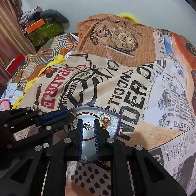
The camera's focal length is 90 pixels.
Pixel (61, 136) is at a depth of seventeen centimetres.
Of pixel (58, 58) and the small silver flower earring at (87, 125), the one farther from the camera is pixel (58, 58).
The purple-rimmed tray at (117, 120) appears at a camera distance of fourteen centimetres.
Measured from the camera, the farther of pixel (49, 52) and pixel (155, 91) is pixel (49, 52).
